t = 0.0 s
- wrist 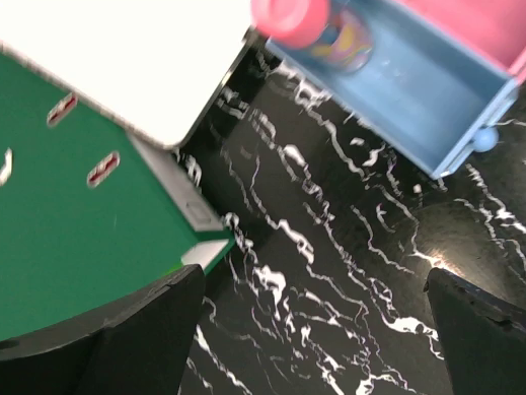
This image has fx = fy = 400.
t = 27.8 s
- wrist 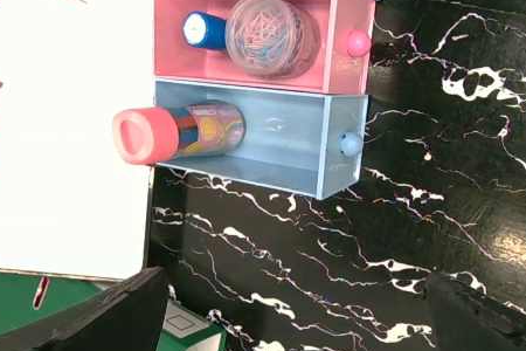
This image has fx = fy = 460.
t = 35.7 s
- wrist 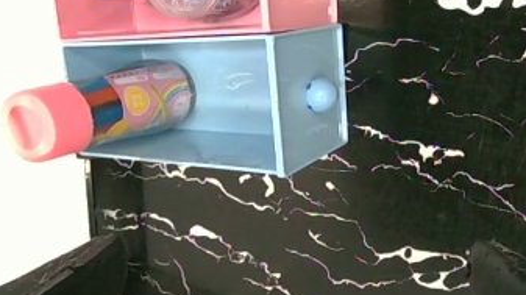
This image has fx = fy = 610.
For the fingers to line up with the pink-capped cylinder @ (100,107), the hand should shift 0.120m to the left.
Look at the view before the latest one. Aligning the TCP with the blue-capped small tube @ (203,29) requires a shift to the left.
